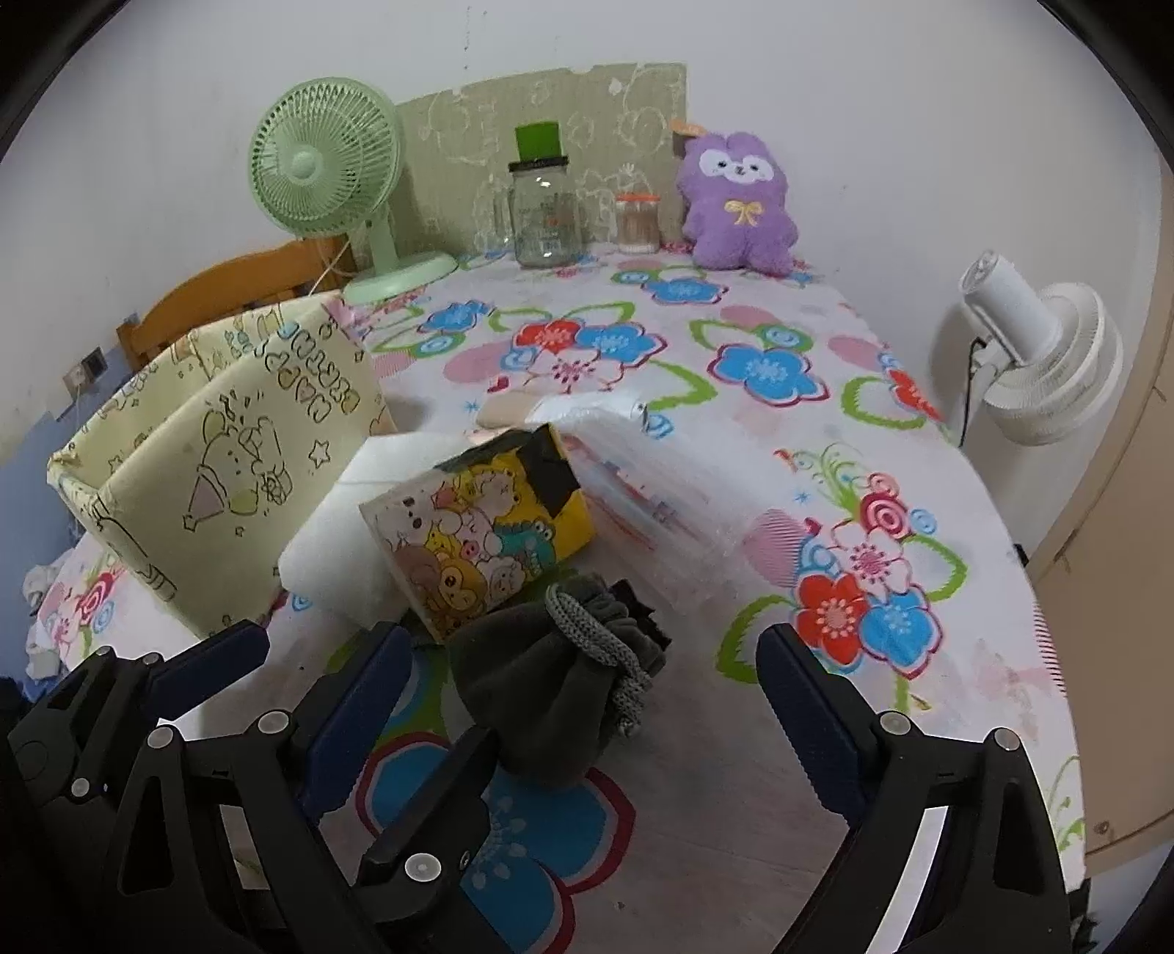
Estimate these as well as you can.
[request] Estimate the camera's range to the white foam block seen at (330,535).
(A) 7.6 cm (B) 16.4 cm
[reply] (B)
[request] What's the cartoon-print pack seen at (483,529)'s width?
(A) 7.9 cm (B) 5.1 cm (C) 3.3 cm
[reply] (B)
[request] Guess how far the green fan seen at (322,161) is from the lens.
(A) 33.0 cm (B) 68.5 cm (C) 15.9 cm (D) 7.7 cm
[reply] (A)
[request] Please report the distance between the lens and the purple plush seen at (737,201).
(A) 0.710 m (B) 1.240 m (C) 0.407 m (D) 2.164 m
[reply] (C)
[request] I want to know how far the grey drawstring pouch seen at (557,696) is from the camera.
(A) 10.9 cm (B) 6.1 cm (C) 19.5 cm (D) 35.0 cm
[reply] (A)
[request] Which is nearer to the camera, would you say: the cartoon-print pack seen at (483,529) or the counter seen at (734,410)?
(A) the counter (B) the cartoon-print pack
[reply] (B)
